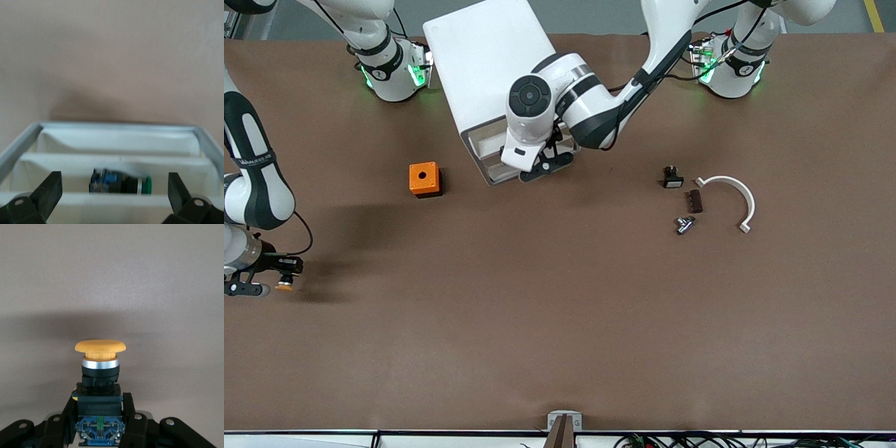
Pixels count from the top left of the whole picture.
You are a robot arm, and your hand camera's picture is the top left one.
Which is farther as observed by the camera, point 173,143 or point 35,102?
point 35,102

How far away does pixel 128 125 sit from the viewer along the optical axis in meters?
0.29

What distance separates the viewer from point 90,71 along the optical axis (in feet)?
0.91

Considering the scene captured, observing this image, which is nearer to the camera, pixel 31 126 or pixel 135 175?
pixel 135 175

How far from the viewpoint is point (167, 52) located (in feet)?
0.83

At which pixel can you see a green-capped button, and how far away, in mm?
(120,183), 220 mm

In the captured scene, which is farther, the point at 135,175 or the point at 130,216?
the point at 135,175

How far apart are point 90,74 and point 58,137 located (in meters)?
0.12

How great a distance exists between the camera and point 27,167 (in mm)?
241

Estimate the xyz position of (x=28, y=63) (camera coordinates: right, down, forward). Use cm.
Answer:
(-12.6, -7.4, 28.5)

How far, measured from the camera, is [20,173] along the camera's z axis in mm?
234

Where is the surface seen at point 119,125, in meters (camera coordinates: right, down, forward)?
(0.013, 0.022, 0.295)

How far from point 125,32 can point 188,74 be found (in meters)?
0.11

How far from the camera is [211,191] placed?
8.31 inches

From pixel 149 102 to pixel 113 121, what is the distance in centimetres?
7.0

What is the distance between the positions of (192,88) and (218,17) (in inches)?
3.90

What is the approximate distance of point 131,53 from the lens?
260 millimetres

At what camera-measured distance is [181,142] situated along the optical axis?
11.14 inches
